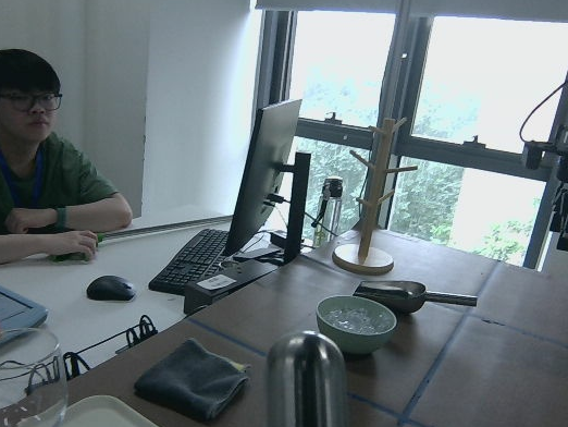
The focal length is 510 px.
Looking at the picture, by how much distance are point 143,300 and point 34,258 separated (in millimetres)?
379

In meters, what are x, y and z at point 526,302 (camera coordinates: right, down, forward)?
(0.585, 0.215, 1.233)

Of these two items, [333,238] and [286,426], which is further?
[333,238]

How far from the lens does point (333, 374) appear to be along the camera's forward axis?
0.15 meters

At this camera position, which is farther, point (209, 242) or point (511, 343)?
point (209, 242)

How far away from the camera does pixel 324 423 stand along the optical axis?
0.458ft

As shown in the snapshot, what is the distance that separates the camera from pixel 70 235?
138.2cm

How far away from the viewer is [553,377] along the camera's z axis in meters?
0.89

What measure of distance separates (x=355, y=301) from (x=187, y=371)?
366 millimetres

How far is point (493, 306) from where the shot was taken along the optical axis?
1.17 metres

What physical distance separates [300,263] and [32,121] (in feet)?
2.71

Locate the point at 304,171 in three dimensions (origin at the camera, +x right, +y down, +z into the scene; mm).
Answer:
(53, -110, 1332)

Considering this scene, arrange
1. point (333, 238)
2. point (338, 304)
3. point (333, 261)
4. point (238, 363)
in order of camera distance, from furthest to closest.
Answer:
1. point (333, 238)
2. point (333, 261)
3. point (338, 304)
4. point (238, 363)

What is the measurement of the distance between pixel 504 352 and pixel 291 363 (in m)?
0.95

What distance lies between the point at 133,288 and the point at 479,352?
760mm

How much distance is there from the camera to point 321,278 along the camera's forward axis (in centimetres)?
121.8

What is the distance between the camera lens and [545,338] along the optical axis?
104.8 cm

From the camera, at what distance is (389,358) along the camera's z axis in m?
0.90

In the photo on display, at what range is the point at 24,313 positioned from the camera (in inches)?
39.46

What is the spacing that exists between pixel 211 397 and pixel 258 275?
1.865 feet

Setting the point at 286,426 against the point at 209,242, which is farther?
the point at 209,242

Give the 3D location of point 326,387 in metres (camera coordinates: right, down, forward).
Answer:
(0.012, 0.050, 0.144)

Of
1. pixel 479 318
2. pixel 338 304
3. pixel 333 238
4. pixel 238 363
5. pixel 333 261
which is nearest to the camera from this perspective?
pixel 238 363
